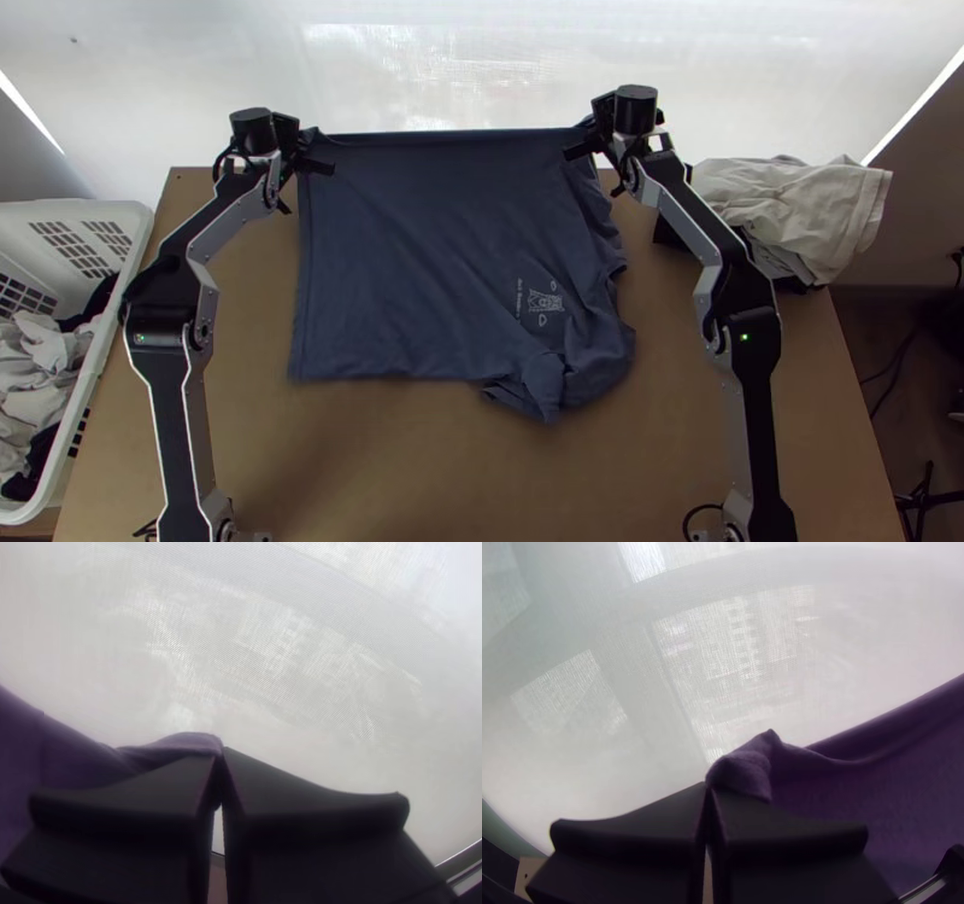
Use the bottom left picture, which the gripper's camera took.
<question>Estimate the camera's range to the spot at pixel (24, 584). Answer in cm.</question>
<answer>25.9 centimetres.</answer>
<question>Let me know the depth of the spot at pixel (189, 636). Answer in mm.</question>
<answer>Somewhere near 289 millimetres.</answer>
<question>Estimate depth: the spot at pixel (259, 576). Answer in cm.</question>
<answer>The depth is 27.2 centimetres.</answer>
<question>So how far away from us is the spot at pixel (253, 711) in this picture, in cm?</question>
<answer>Around 31.7 centimetres.</answer>
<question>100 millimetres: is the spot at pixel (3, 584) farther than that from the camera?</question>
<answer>Yes</answer>
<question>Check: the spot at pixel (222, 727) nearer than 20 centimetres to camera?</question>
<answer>No</answer>
